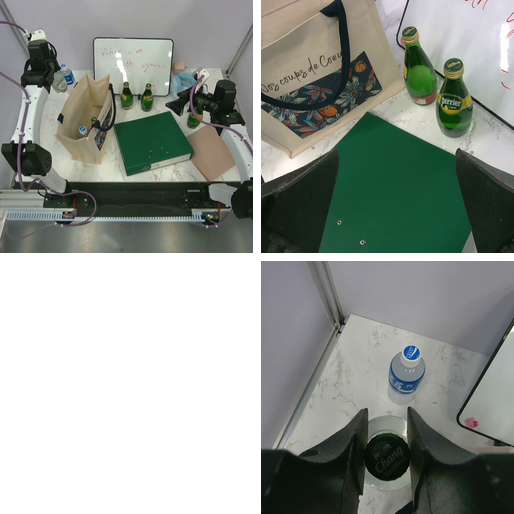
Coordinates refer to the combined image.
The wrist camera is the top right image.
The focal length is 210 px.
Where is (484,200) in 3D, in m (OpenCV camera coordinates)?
(0.048, 0.036, 0.098)

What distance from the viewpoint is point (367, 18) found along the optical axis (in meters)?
0.350

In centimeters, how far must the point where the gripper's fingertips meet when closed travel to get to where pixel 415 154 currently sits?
27.9

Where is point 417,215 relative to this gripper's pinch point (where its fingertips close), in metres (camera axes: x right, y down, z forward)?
(0.043, 0.129, 0.193)

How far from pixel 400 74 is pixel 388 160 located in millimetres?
245

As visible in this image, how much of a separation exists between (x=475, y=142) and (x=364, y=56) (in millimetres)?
278

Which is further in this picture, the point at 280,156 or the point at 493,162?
the point at 280,156

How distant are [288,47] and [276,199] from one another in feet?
0.962

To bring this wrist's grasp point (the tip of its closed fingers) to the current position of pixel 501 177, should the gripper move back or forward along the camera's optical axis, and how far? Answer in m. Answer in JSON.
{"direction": "back", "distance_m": 0.059}

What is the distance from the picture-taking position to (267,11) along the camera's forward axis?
15.77 inches

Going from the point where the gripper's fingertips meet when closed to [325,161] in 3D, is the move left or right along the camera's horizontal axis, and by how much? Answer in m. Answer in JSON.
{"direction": "left", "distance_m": 0.044}

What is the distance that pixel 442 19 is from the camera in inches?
17.84

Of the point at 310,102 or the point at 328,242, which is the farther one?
the point at 310,102

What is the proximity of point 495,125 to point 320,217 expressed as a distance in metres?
0.400

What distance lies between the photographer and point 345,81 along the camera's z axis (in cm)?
38.1

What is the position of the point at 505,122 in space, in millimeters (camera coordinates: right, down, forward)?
(229, -7, 384)

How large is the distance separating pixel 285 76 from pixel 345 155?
0.625 feet

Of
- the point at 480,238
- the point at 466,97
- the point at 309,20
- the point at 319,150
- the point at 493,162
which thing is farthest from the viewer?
the point at 319,150

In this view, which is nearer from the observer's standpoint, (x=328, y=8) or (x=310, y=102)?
(x=328, y=8)

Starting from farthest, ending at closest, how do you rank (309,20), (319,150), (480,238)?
(319,150) → (309,20) → (480,238)

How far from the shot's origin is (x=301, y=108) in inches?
15.24

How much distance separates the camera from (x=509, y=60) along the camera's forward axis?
1.179ft

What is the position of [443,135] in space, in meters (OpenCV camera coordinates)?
(0.120, 0.019, 0.436)

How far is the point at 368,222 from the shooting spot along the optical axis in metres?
0.344

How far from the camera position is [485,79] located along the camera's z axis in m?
0.401

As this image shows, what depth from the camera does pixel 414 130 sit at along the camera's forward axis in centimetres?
46.1

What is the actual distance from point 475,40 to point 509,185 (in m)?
0.398
